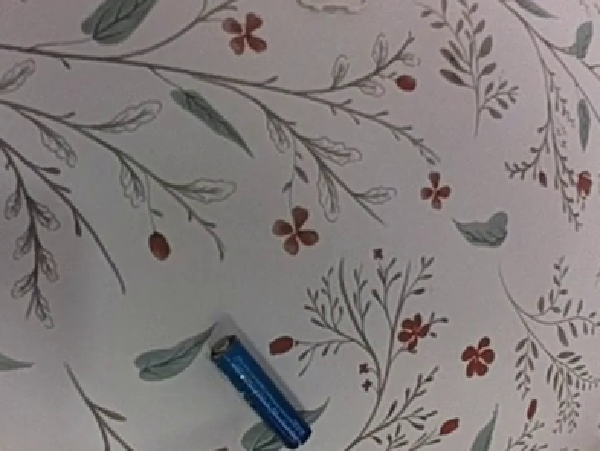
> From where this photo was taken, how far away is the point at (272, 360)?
Around 16.0 centimeters
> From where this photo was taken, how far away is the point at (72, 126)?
Around 13.4 centimeters
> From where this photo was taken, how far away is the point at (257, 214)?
Around 15.6 centimeters
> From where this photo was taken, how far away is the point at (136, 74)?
Around 14.0 centimeters
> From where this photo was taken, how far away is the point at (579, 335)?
Around 21.9 centimeters
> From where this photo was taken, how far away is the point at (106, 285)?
Around 14.0 centimeters
